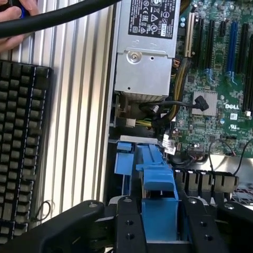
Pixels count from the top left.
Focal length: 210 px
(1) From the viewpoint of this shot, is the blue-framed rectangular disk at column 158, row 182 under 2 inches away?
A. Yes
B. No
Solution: B
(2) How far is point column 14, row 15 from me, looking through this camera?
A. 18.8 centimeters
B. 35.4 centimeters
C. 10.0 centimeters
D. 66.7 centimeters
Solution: B
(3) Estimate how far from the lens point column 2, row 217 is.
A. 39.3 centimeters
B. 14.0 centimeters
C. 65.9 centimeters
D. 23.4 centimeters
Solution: A
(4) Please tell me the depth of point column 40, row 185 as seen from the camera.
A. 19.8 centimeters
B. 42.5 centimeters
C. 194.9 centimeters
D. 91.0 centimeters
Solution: B
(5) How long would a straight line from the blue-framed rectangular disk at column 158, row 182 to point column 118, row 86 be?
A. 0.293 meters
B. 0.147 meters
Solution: B
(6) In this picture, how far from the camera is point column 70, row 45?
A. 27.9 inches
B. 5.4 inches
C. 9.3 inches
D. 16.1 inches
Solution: D
